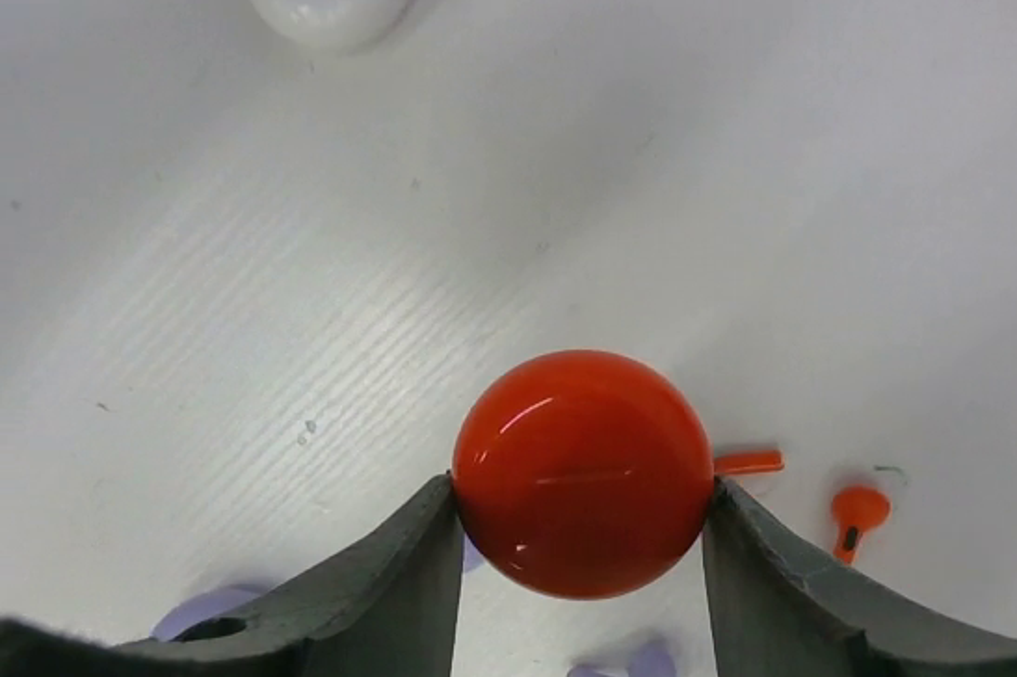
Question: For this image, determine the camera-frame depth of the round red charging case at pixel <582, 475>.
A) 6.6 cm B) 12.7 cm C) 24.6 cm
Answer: B) 12.7 cm

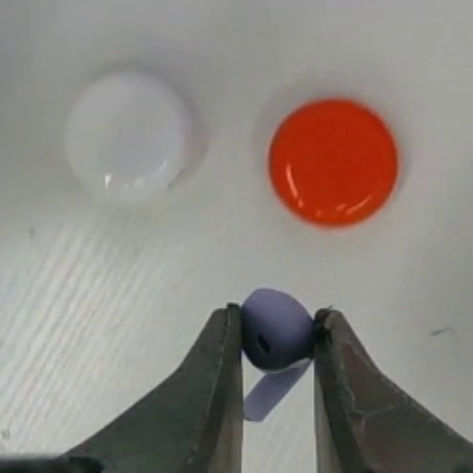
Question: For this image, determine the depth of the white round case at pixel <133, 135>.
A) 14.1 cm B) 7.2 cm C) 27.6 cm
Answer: C) 27.6 cm

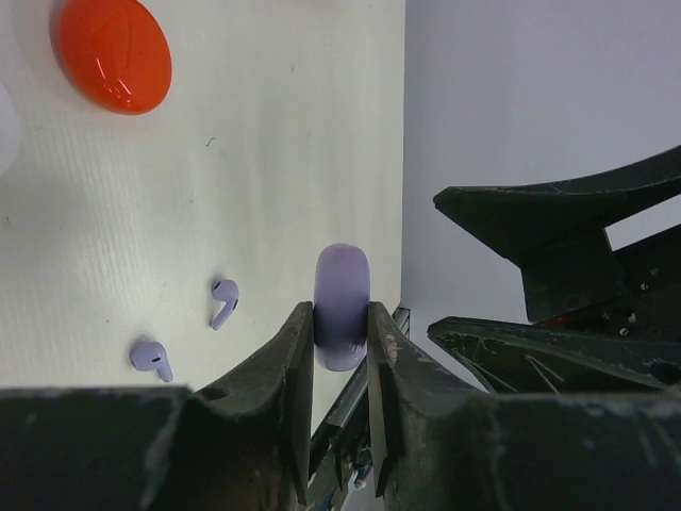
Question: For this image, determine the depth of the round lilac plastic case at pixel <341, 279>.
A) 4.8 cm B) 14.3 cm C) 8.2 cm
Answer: B) 14.3 cm

